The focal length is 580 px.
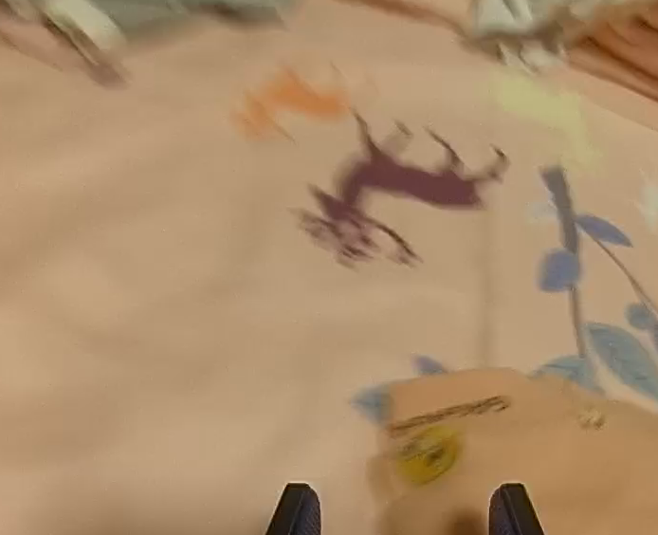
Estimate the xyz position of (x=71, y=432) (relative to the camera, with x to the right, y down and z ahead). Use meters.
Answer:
(-0.080, 0.047, 0.162)

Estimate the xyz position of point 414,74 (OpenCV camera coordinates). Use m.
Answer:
(0.051, -0.122, 0.353)

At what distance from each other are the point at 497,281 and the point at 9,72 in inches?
12.25

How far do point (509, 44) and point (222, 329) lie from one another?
331 mm

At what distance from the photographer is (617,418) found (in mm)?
158

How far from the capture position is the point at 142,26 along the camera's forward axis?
0.354m

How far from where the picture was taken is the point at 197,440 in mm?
166

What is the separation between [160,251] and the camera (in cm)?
22.1

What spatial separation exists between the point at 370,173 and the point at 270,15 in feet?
0.650

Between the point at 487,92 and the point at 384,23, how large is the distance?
0.120 meters

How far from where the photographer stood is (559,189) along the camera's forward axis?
11.47 inches

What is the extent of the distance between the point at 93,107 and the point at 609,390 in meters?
0.283

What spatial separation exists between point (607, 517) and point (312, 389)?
9.9 cm

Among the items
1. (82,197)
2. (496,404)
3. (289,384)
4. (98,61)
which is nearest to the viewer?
(496,404)

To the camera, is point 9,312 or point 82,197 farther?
point 82,197

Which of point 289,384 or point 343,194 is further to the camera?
point 343,194

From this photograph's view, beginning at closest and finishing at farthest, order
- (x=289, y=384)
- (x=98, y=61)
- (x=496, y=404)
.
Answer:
1. (x=496, y=404)
2. (x=289, y=384)
3. (x=98, y=61)

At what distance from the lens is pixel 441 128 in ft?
1.037

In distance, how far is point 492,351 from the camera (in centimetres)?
20.7

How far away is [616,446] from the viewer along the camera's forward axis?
0.147 meters

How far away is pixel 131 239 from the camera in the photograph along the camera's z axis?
22.3 centimetres

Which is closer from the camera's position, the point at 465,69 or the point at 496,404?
the point at 496,404

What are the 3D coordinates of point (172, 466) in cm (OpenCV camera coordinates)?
(-4.7, 5.6, 15.9)
